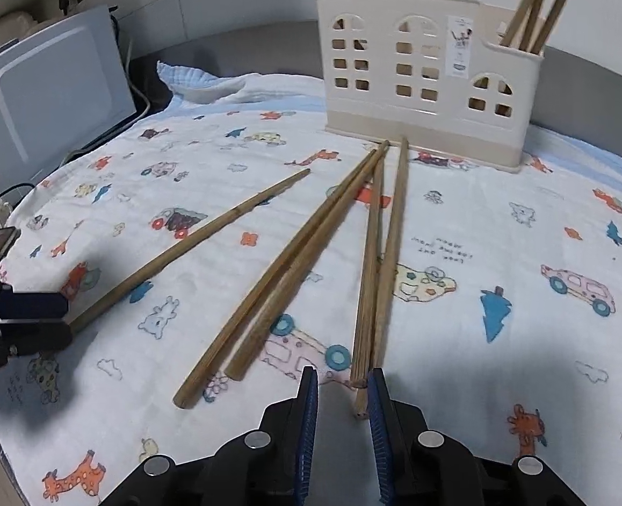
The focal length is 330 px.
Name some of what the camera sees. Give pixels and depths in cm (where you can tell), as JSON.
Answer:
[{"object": "cream utensil holder", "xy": [426, 80], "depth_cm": 23.1}, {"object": "white appliance", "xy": [45, 91]}]

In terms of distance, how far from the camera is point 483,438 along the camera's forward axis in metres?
0.102

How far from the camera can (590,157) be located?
262 millimetres

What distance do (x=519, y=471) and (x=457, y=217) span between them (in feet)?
0.561

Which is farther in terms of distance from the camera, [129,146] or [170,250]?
[129,146]

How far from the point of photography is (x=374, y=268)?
0.173 meters

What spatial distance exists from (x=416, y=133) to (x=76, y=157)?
51.0 cm

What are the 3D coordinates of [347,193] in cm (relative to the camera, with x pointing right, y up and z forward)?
(2.4, 4.1, 22.5)

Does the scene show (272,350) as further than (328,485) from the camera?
Yes

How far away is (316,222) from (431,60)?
0.161 meters

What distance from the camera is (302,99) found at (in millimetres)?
391

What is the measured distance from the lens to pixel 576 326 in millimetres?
130

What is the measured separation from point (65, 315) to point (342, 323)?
18.4 centimetres

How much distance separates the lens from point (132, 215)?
25.6 cm

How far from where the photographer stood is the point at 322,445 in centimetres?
11.3

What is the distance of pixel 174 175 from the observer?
11.70 inches

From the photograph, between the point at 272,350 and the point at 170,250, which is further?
the point at 170,250

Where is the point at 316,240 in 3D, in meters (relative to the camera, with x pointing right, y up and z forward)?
(0.003, 0.008, 0.195)
